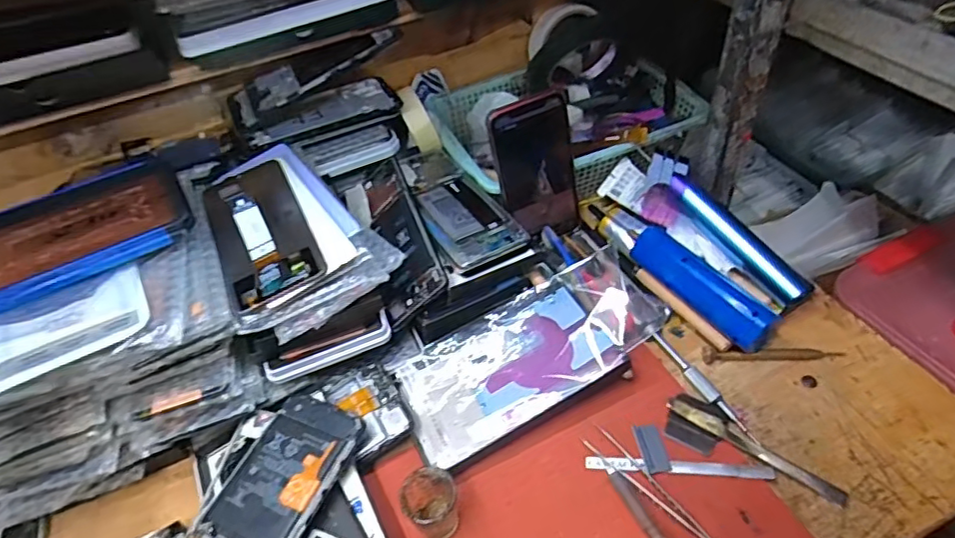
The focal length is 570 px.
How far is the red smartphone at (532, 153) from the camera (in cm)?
53.1
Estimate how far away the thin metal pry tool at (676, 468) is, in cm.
41.1
